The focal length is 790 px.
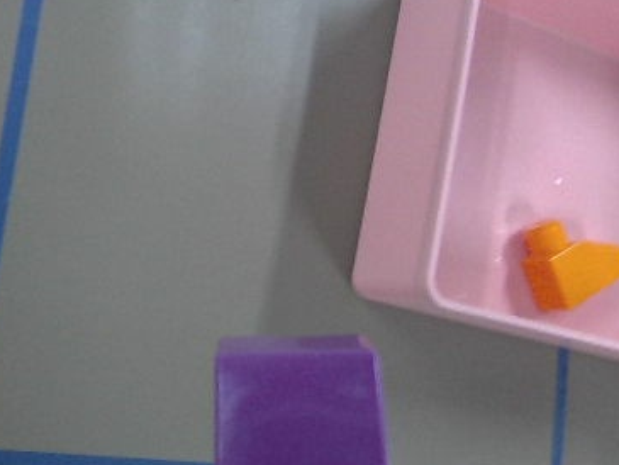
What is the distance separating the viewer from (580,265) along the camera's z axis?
0.552 m

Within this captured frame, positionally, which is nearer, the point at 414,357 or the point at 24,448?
the point at 24,448

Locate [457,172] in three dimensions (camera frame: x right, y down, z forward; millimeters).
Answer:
(100, -41, 550)

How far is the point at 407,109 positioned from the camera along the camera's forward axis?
0.492 meters

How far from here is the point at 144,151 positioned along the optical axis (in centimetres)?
45.8

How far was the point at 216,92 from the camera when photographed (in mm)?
481

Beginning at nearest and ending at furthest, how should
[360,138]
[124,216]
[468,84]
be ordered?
[124,216] < [360,138] < [468,84]

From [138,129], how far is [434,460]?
0.939 feet

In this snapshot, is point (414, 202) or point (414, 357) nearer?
point (414, 202)

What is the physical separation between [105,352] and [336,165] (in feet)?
0.616

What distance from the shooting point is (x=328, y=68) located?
0.516 metres

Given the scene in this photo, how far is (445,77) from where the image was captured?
454 millimetres

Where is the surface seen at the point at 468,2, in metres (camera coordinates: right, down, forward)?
(0.088, -0.127, 0.450)

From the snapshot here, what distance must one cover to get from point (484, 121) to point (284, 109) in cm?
15.2

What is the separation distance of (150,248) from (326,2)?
0.660 feet

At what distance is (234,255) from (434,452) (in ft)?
0.620

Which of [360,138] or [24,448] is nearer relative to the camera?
[24,448]

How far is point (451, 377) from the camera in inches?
21.09

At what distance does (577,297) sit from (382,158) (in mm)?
168

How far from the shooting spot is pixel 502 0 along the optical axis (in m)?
0.568

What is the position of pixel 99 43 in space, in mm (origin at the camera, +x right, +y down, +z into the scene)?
(-122, -110, 452)

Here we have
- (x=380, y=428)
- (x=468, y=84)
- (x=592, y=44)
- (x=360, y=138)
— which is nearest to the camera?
(x=380, y=428)

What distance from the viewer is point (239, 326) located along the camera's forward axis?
18.61 inches
